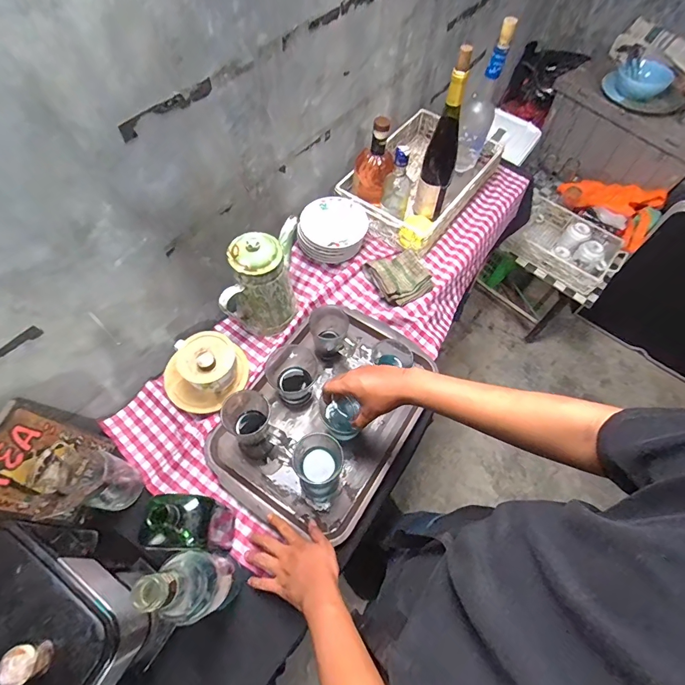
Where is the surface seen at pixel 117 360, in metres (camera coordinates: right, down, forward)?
(-0.394, 0.032, 0.668)

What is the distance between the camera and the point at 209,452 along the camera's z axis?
0.69m

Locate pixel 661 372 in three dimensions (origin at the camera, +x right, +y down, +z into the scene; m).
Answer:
(1.434, 0.136, 1.712)

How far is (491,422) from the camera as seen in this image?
0.46m

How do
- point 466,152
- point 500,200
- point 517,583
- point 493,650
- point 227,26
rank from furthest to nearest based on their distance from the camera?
point 500,200, point 466,152, point 227,26, point 517,583, point 493,650

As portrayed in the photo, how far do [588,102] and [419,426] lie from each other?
4.939 feet

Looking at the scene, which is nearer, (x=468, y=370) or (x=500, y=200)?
(x=500, y=200)

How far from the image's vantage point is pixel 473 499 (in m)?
1.34

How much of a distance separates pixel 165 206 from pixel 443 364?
1238 millimetres

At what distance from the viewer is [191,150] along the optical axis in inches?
21.91

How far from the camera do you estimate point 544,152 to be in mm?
1623

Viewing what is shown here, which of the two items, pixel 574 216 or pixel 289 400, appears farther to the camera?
pixel 574 216

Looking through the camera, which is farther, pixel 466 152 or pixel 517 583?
pixel 466 152

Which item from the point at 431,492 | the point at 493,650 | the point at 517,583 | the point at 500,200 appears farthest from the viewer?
the point at 431,492

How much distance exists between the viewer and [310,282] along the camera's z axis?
2.902ft

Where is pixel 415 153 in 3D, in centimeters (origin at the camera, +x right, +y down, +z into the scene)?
(21.2, -54.4, 110.0)

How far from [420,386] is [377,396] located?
6.7 centimetres

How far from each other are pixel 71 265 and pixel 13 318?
0.09 metres

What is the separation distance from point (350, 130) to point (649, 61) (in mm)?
1307

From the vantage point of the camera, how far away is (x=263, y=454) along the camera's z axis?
0.72m

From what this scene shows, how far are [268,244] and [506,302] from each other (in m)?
1.36

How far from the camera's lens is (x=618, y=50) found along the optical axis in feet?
4.76

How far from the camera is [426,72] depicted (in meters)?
1.02
